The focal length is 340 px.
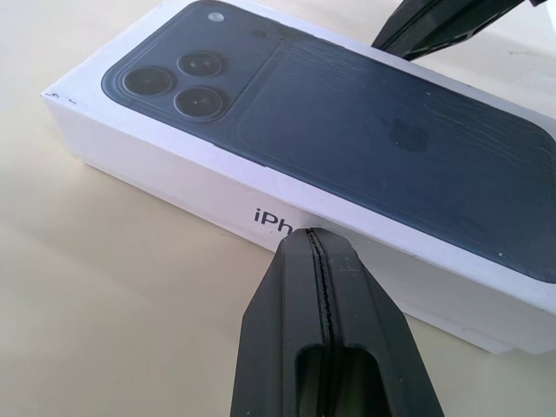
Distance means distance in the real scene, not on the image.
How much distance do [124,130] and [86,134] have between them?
0.78 inches

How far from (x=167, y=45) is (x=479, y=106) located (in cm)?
11.7

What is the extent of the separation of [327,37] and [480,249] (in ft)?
0.32

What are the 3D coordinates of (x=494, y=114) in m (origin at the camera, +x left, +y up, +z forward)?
(-0.081, 0.036, 0.127)

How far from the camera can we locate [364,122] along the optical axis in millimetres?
112

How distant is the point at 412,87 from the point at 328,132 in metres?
0.05

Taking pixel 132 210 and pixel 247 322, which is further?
pixel 132 210

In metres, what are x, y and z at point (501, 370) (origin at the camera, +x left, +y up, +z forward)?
(-0.076, -0.055, 0.115)

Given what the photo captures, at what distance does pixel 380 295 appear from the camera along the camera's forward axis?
6.8 cm

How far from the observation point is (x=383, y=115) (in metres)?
0.12

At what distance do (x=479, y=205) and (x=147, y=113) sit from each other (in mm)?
100

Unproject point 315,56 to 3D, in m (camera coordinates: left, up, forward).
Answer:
(-0.014, 0.058, 0.129)

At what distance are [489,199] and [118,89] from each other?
11.7 cm

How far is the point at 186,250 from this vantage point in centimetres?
11.9

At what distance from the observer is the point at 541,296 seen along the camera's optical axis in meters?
0.09

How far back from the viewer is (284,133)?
103 mm

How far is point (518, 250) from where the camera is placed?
0.09 m

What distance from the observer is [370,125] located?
0.367 ft

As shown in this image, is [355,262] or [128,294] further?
[128,294]

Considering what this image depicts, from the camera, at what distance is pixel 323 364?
5.8 cm

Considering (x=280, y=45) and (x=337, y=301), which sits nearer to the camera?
(x=337, y=301)
